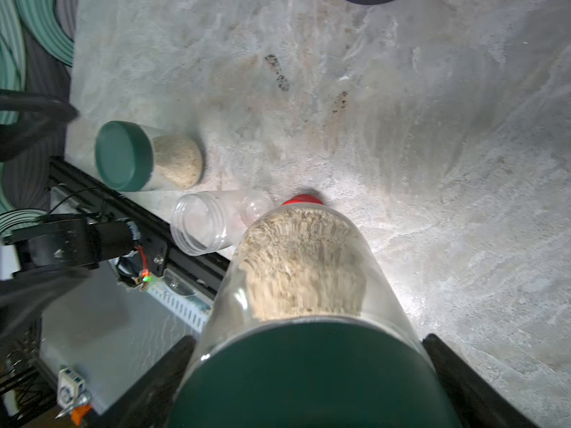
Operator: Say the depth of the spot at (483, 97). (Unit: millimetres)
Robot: 233
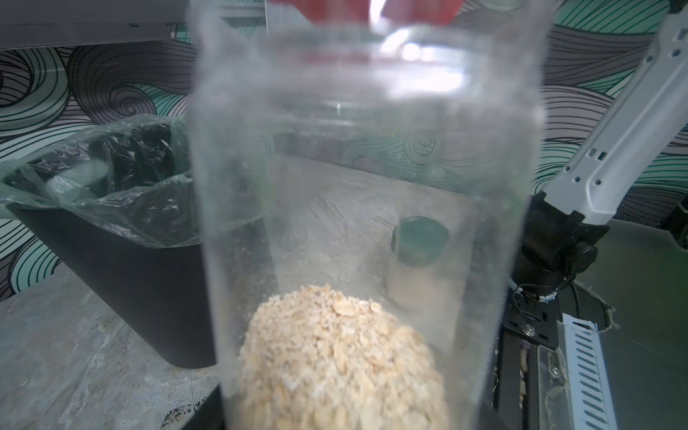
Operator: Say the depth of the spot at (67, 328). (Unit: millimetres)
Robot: 377
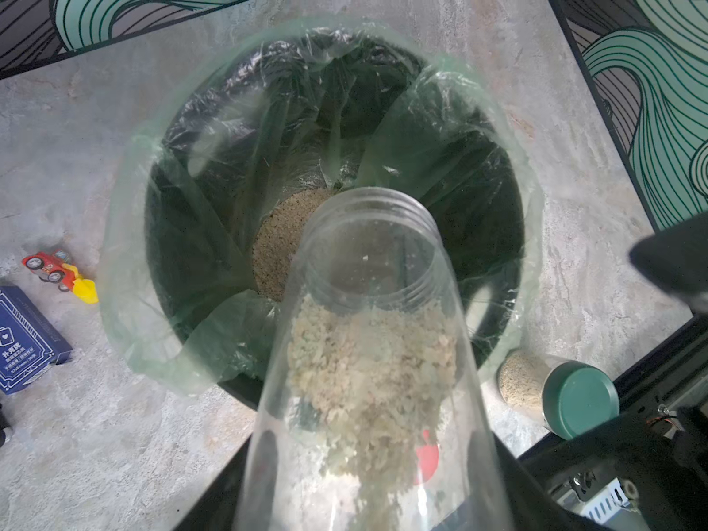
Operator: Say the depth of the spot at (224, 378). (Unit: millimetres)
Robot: 139
